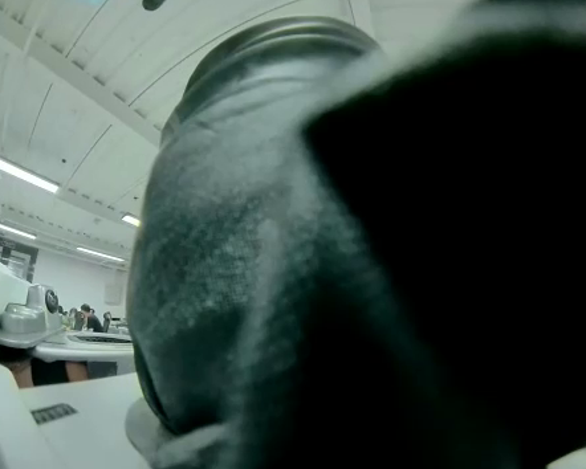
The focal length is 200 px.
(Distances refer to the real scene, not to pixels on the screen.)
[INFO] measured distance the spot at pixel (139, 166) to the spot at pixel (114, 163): 0.3 meters
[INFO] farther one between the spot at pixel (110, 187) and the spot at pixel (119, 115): the spot at pixel (110, 187)
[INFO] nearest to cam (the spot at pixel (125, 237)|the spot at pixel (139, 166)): the spot at pixel (139, 166)
